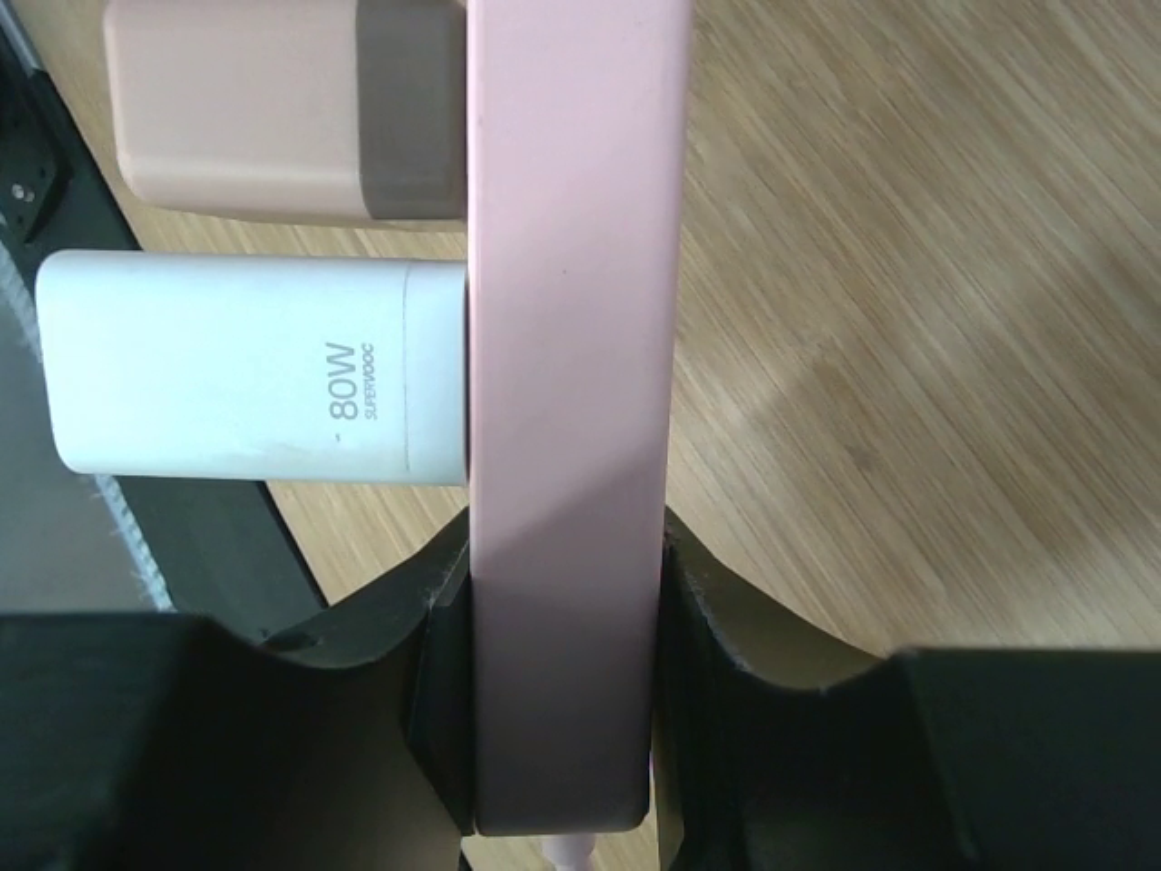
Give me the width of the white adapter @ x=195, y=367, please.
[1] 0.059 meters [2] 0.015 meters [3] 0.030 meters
[3]
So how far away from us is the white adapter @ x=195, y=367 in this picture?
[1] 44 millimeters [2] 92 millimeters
[2]
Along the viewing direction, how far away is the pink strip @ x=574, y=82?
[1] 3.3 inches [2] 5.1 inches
[1]
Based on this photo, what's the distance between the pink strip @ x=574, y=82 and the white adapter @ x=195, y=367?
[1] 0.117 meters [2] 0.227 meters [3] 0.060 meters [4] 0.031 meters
[3]
